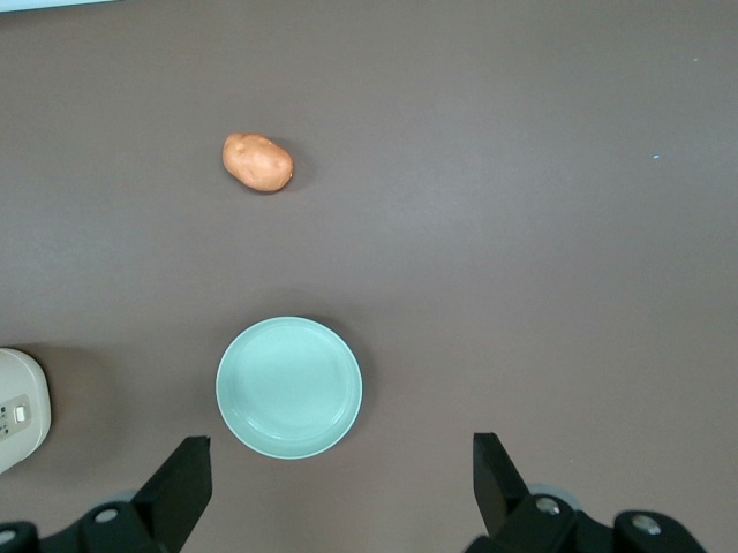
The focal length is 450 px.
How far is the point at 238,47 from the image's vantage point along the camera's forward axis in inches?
23.50

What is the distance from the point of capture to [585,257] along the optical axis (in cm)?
62.0

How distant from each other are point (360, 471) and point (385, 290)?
0.265m

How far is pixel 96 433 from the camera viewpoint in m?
0.630

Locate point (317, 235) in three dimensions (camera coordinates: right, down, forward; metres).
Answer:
(-0.078, -0.058, 0.615)

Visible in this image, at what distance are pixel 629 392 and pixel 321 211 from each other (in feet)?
1.671

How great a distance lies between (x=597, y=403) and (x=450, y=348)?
0.230 meters

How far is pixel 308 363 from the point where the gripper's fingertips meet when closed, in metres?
0.476

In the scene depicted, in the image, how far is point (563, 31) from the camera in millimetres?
599

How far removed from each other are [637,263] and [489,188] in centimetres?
23.5

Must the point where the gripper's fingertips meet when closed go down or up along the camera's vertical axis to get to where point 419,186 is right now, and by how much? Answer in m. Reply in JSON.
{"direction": "up", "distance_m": 0.179}

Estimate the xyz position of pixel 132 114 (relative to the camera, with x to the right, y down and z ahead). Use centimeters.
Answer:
(-33.0, -22.2, 60.1)

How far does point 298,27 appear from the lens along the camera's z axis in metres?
0.596

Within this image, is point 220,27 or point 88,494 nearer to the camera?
point 220,27

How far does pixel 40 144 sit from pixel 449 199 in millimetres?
565

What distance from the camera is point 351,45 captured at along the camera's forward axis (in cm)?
59.8

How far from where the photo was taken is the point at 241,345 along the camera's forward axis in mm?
607

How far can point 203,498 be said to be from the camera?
0.434ft

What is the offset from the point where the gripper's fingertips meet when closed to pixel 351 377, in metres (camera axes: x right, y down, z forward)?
(-0.022, 0.085, 0.459)

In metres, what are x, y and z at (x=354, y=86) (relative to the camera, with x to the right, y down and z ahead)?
(-0.027, -0.259, 0.602)

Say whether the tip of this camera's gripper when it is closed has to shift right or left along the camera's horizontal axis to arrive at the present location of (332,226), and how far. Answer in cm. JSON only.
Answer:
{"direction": "left", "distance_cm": 4.8}

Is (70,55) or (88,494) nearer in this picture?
(70,55)

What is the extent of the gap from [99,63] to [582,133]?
2.186 feet

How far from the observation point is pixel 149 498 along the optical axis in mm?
105
